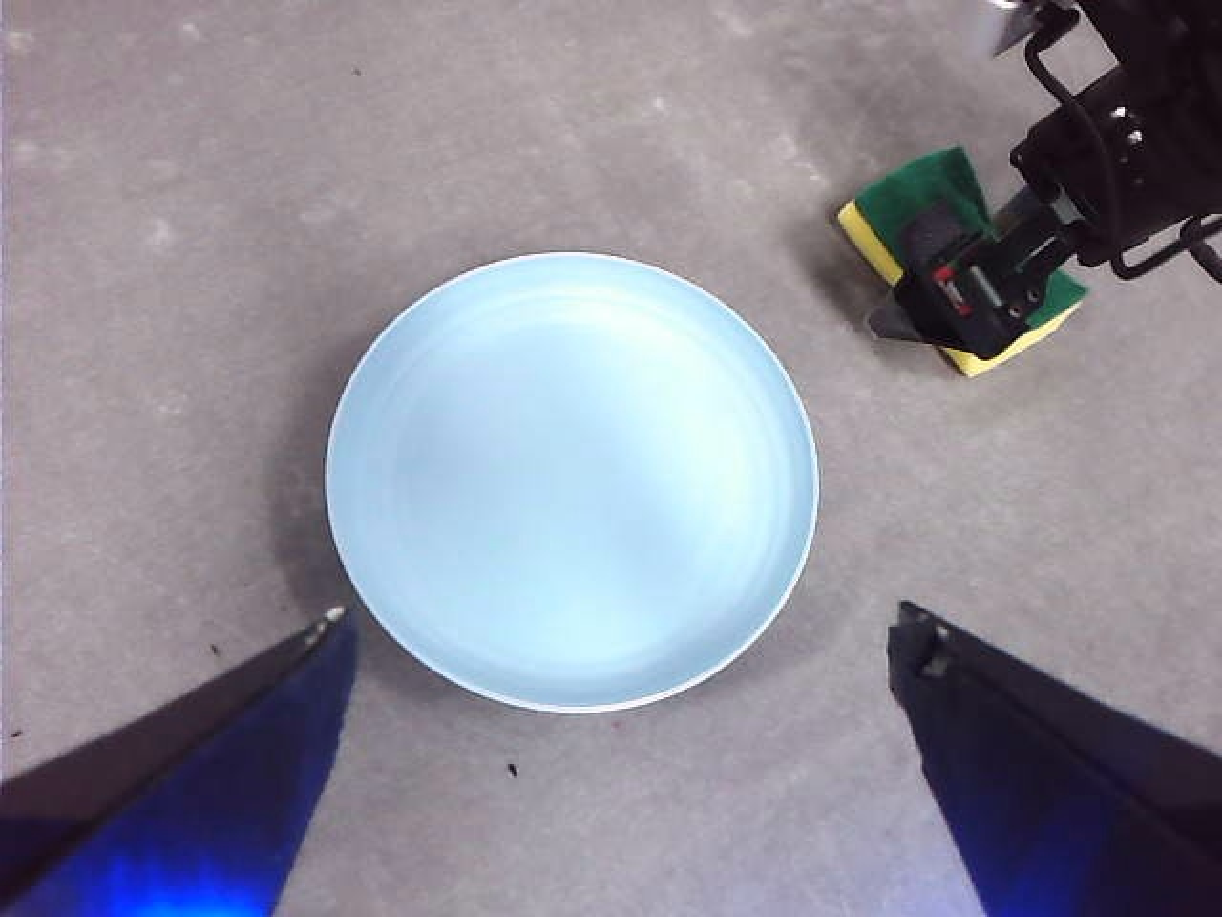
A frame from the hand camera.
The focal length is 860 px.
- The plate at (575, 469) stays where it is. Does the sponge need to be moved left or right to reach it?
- Left.
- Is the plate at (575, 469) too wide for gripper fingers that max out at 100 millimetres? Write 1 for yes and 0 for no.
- 1
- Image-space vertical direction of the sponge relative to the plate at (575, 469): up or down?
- Up.
